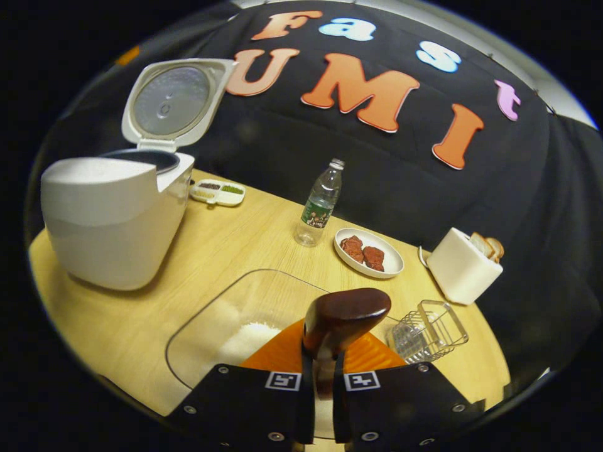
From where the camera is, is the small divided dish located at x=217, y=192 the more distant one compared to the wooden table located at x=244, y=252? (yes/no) yes
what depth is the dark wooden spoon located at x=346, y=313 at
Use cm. 6.5 centimetres
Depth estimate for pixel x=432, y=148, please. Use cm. 57.1 centimetres
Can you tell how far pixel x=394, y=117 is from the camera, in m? 0.554 metres
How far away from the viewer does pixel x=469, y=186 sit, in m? 0.586 metres
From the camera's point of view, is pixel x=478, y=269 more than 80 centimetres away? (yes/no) no
